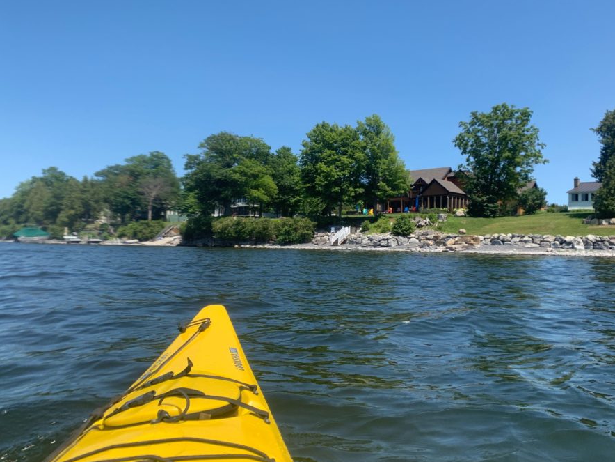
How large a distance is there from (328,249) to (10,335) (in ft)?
94.7

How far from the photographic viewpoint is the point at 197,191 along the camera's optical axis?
1936 inches

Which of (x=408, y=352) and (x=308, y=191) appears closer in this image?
(x=408, y=352)

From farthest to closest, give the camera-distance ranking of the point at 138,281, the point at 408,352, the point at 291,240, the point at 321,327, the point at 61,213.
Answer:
1. the point at 61,213
2. the point at 291,240
3. the point at 138,281
4. the point at 321,327
5. the point at 408,352

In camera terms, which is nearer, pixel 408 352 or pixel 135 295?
pixel 408 352

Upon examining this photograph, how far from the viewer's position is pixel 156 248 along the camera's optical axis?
42.2m

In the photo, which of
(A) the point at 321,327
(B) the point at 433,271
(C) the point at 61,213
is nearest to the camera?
(A) the point at 321,327

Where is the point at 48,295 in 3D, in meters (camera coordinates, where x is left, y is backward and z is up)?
(6.96, -11.00, -1.74)

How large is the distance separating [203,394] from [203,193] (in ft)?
158

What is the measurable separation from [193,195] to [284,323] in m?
45.1

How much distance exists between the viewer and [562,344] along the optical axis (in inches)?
244

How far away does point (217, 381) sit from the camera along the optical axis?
3.13 metres

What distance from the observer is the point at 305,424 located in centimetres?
372

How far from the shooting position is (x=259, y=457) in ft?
7.03

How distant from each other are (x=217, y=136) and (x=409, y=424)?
172 ft

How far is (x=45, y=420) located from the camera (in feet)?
12.7

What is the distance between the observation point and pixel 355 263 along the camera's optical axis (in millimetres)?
21213

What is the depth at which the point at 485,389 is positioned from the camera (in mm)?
4436

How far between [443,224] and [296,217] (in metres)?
16.1

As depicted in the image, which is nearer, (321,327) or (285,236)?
(321,327)

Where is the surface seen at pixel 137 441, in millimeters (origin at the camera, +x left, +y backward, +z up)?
(919, -2191, -1137)

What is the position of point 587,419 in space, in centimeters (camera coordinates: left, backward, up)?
(-267, -371, -180)

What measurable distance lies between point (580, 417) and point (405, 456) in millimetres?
1948
